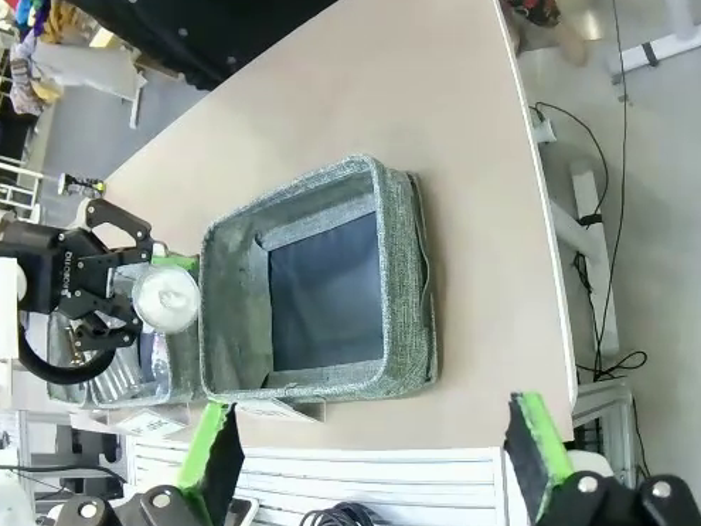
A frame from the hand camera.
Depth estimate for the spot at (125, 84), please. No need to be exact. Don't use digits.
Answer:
two hundred seventy-three centimetres
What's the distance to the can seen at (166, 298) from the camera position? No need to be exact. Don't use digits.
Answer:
thirty-eight centimetres
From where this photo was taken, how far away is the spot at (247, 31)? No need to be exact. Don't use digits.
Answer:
seventy-five centimetres
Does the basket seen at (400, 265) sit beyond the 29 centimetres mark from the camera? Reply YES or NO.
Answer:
YES
